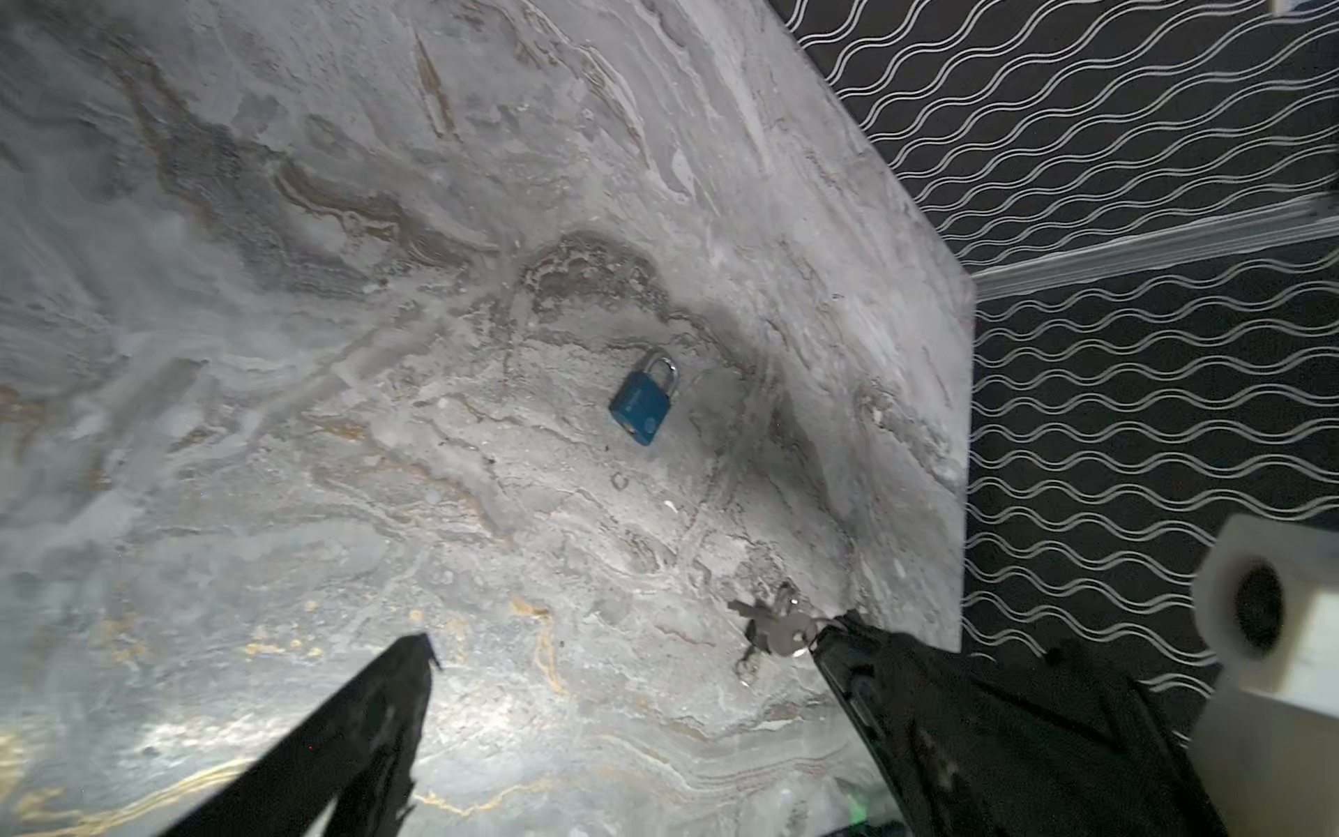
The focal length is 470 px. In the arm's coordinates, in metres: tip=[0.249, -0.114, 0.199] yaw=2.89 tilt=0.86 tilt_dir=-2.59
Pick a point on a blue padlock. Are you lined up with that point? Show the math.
Blue padlock: at (639, 408)
Spot straight below the gripper: (419, 533)
Offset right in the image ≈ 0.129 m
Offset up in the image ≈ 0.066 m
Image right, in the arm's axes = (cos(yaw), sin(yaw)) = (cos(2.89), sin(2.89)) = (-0.969, 0.249)
Image up, in the arm's axes = (-sin(yaw), cos(yaw)) = (-0.249, -0.969)
Move = offset right × image right + offset up × image up = 0.129 × (-0.969, 0.249) + 0.066 × (-0.249, -0.969) = (-0.141, -0.032) m
Goal = tip + move = (0.249, -0.114) + (-0.141, -0.032) = (0.108, -0.146) m
Length of the move = √((-0.141)² + (-0.032)²) = 0.145 m
Lined up (within 0.02 m)? 0.145 ≥ 0.02, so no
